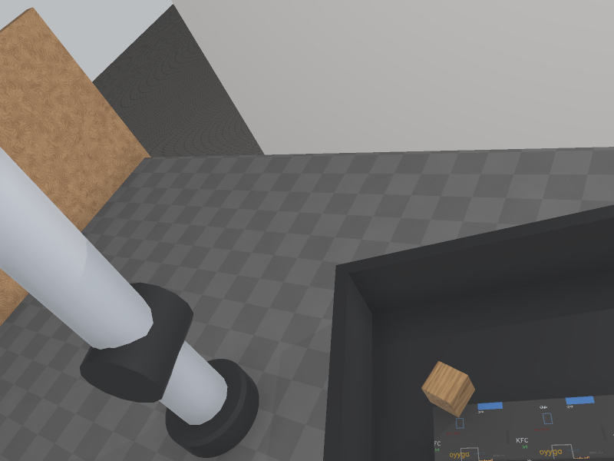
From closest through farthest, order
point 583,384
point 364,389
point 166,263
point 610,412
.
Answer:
point 610,412
point 583,384
point 364,389
point 166,263

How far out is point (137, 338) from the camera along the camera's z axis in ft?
1.449

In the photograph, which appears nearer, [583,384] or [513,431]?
[513,431]

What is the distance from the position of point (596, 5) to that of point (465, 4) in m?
0.187

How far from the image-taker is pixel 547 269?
496mm

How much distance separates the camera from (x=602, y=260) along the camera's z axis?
1.577ft

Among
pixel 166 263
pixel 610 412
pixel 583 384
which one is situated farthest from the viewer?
pixel 166 263

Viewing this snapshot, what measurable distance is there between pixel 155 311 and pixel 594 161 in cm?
48.7

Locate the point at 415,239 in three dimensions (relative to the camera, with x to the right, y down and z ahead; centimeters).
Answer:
(12.6, 1.0, 62.1)

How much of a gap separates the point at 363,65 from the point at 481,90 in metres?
0.227

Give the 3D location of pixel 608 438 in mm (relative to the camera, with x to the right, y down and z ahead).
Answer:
(204, 140, 363)

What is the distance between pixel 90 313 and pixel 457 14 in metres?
0.745

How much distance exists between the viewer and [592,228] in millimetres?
454

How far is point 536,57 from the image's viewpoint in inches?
34.21

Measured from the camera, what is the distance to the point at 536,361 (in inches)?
18.22

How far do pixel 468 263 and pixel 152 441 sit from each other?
15.09 inches

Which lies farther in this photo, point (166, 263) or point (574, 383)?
point (166, 263)

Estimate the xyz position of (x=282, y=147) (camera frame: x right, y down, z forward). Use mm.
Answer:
(-62, -207, 1343)

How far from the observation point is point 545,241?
470 millimetres

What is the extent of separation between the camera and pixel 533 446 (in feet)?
1.243

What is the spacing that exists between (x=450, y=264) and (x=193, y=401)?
0.897ft

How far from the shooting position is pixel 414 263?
0.506 m
